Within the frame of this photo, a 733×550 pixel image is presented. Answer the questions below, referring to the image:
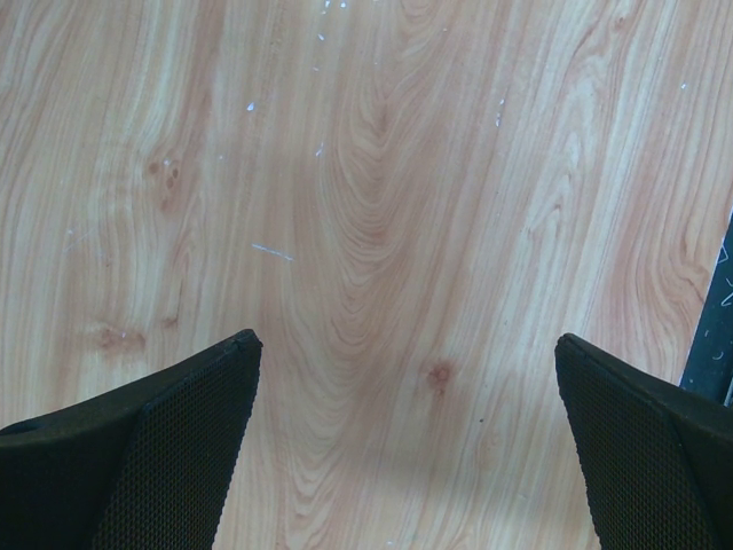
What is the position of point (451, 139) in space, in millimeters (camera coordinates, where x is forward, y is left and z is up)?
(234, -41, 65)

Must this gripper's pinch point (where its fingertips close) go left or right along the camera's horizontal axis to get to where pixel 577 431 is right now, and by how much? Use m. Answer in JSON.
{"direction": "right", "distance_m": 0.044}

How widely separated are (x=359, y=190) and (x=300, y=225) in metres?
0.03

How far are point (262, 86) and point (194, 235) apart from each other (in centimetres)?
8.1

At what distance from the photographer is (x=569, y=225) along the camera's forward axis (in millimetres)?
229

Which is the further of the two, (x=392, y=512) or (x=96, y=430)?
(x=392, y=512)

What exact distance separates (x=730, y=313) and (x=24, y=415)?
378mm

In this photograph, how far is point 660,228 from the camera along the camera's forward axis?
0.22 m

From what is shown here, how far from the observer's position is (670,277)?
0.22 metres

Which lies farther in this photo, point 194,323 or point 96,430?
point 194,323

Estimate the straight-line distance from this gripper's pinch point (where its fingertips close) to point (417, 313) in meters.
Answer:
0.10

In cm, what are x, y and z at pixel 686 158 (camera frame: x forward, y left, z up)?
(21.8, -15.0, 5.5)

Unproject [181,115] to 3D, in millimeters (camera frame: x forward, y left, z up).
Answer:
(252, 91, 79)

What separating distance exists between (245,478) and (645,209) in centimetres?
24.4

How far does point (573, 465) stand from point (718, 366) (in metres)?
0.09

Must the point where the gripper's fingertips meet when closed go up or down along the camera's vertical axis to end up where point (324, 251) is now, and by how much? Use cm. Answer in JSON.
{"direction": "up", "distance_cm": 3.2}

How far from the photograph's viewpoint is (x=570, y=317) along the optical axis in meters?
0.23

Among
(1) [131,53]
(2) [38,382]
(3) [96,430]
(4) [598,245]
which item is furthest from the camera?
(2) [38,382]

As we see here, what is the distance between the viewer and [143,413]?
0.09 m

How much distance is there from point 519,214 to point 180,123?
173 mm

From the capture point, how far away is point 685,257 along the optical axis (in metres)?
0.22

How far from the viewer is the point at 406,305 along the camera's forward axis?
24.5 centimetres

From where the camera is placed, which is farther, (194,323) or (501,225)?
(194,323)

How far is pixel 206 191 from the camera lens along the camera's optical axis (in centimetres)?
25.4

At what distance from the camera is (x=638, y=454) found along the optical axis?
92 millimetres

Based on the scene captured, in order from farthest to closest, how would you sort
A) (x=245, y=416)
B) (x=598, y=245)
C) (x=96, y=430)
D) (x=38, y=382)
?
(x=38, y=382)
(x=598, y=245)
(x=245, y=416)
(x=96, y=430)

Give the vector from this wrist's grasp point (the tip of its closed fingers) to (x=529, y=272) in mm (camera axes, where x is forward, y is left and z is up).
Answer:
(86, -67, 21)
